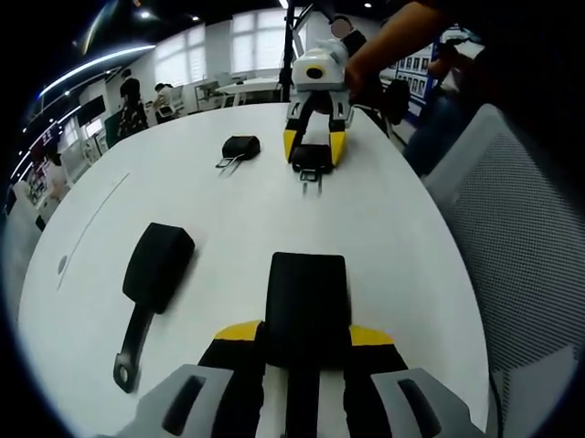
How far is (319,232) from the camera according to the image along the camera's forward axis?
175 millimetres

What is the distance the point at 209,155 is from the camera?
280 millimetres

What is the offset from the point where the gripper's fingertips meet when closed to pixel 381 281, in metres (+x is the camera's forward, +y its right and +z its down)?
(0.027, 0.060, -0.021)

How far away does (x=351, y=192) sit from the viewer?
0.704 feet

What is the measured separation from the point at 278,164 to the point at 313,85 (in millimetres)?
137

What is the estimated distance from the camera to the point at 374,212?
0.636 ft

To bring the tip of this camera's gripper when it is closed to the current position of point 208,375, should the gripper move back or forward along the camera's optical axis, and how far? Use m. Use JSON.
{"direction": "back", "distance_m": 0.062}

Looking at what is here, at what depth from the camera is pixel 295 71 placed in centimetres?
20.3

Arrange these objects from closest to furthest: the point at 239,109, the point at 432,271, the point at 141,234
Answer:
the point at 432,271 < the point at 141,234 < the point at 239,109

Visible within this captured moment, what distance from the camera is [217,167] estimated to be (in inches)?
9.68

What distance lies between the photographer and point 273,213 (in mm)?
190

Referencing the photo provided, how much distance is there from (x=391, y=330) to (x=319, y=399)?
0.07m

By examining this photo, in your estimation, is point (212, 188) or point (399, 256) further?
point (212, 188)

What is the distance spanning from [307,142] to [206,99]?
4.05 metres

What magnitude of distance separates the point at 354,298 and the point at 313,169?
16.5 centimetres

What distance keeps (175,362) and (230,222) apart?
5.42 inches

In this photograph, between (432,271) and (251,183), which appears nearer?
(432,271)

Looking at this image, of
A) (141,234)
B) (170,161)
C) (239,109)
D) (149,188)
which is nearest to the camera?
(141,234)

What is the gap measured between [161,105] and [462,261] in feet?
13.03

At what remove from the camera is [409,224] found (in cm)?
18.5

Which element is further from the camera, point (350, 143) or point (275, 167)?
point (350, 143)

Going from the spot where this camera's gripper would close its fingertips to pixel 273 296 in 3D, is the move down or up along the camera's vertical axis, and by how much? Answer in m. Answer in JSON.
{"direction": "up", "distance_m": 0.024}

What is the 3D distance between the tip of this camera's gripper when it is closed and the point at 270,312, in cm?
3.1

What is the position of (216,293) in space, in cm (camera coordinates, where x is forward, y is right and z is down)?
(13.4, -6.6, 4.5)

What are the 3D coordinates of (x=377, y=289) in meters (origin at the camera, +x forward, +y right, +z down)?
(0.138, 0.059, 0.043)

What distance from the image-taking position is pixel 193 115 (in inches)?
20.94

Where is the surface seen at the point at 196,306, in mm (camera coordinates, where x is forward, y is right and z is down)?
(125, -81, 55)
